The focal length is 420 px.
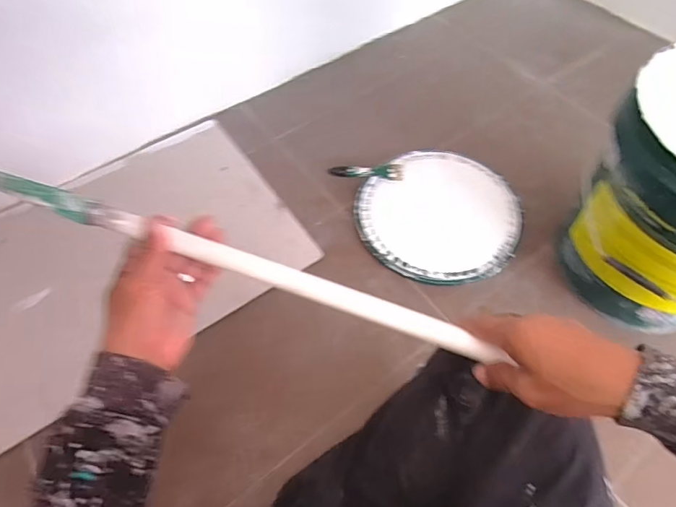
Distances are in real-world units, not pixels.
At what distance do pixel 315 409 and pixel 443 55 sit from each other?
0.966m

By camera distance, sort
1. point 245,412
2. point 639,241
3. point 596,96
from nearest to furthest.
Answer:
1. point 639,241
2. point 245,412
3. point 596,96

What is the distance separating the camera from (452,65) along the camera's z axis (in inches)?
43.89

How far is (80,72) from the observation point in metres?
1.285

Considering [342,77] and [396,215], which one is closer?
[396,215]

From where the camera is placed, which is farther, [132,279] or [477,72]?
[477,72]

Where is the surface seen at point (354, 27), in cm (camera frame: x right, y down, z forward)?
(8.0, -108.4, 202.5)

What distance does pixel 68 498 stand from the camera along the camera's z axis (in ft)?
0.978

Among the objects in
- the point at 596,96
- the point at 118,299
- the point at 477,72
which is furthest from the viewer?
the point at 477,72

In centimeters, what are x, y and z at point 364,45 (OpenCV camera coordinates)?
(7.5, -58.0, 118.0)

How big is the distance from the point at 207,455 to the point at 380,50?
3.476ft

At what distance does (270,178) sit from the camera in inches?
35.34

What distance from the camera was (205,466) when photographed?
1.984 ft

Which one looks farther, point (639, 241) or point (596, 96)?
point (596, 96)

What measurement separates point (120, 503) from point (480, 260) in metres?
0.632

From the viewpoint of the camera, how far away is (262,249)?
78.8 cm

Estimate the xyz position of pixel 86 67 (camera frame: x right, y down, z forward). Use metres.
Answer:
(-0.744, -0.551, 1.293)

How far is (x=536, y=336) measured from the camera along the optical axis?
1.025ft

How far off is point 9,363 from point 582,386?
105.0cm

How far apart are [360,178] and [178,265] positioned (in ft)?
1.726

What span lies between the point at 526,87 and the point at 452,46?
0.767 ft

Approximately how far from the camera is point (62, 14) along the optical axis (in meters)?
1.218

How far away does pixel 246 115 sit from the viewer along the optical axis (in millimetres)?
1013
